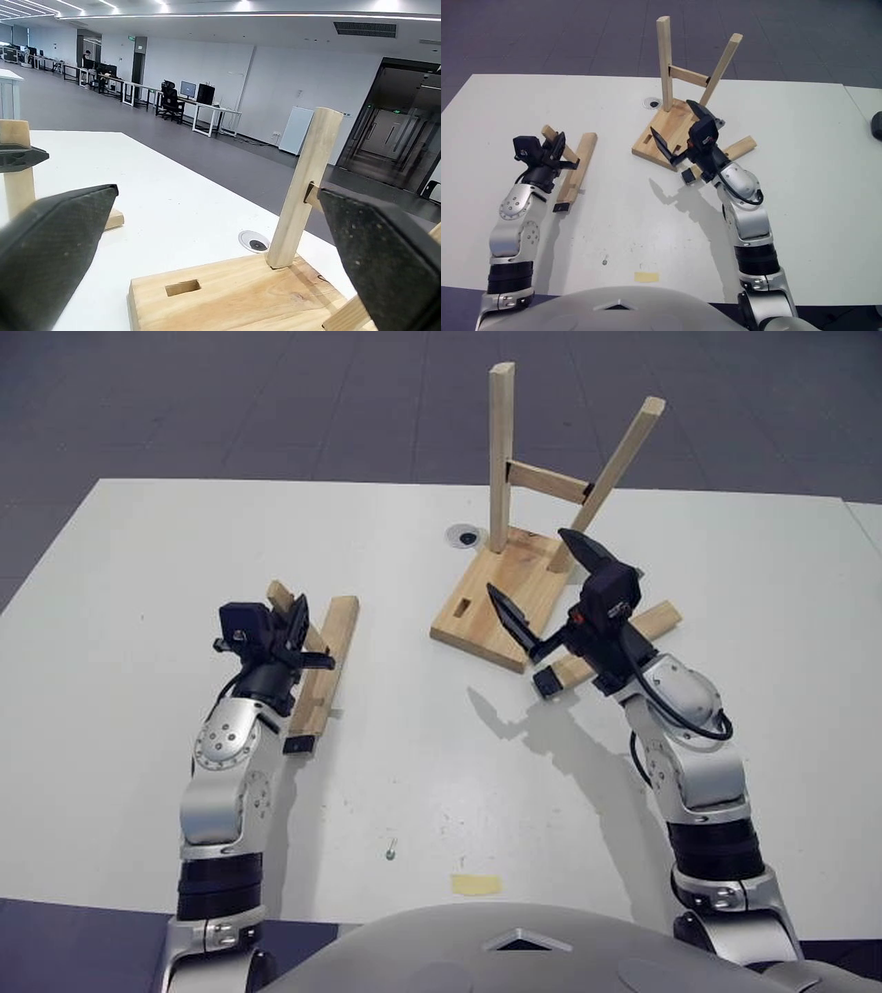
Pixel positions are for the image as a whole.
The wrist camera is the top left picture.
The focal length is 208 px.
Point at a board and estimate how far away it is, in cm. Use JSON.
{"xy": [235, 296], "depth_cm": 21.9}
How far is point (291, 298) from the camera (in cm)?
23.5
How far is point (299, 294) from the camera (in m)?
0.244
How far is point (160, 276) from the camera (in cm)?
21.9
